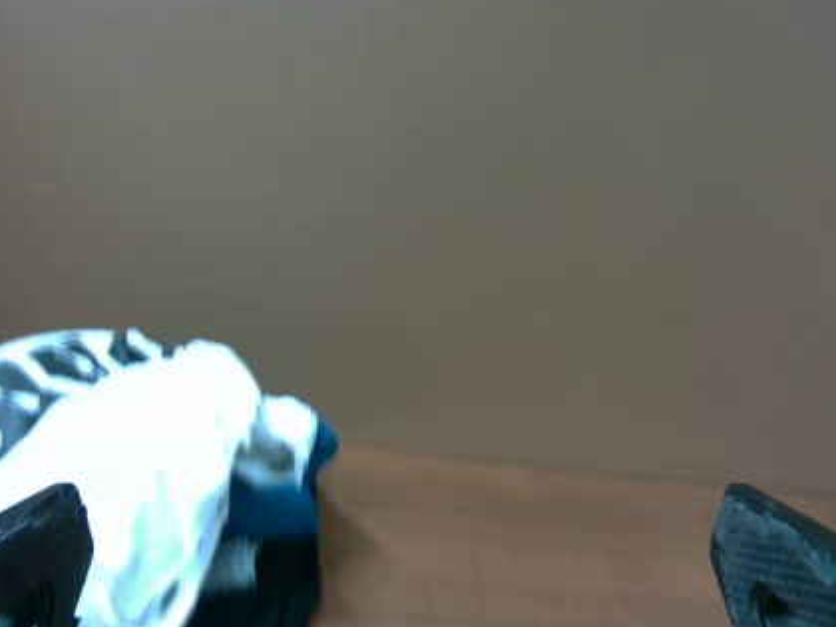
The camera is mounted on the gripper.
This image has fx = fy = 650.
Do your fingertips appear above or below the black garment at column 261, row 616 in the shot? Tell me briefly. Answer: The fingertips appear above the black garment at column 261, row 616 in the shot.
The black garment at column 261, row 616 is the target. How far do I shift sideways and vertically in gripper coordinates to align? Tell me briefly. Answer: Go 8.6 cm to the left and 27.2 cm down.
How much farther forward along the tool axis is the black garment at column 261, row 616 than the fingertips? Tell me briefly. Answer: About 18.7 cm, forward only.
